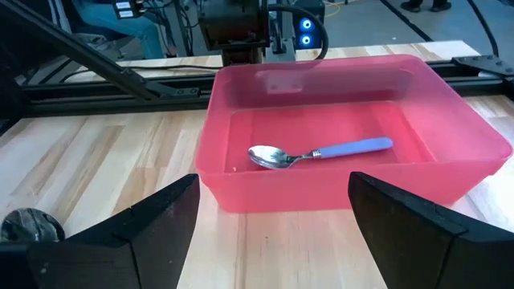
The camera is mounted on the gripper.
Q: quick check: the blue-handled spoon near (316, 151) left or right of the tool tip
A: Right
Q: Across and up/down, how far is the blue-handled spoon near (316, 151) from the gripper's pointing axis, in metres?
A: 0.056 metres right, then 0.057 metres down
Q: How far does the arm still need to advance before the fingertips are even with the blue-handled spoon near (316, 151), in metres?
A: Approx. 0.175 metres
